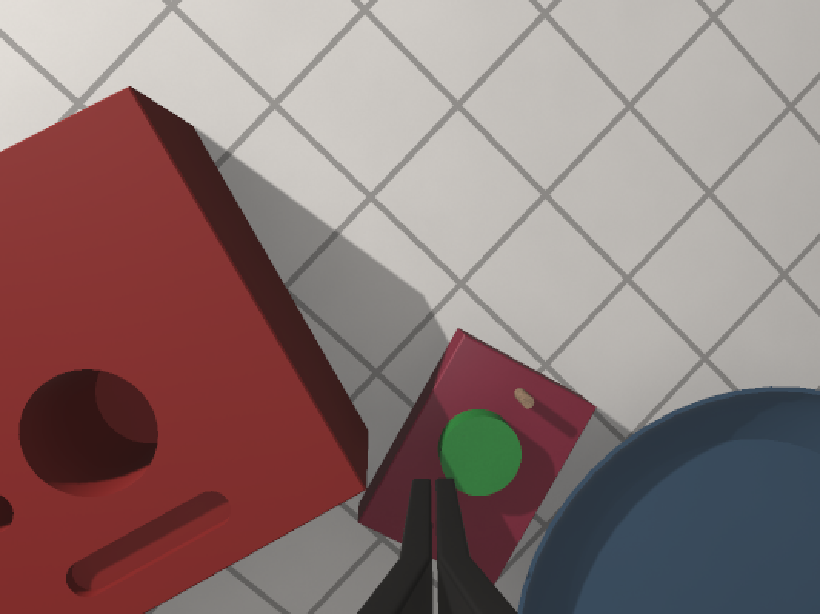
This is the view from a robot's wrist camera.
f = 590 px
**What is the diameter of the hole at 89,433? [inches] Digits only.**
1.4

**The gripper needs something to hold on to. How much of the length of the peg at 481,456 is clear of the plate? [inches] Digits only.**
0.3

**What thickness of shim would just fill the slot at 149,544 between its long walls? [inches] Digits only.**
0.4

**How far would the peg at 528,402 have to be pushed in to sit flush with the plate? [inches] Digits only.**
0.4

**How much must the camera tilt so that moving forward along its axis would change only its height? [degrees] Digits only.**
7

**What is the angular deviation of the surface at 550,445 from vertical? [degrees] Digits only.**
90

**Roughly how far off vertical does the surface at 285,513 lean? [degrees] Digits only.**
90

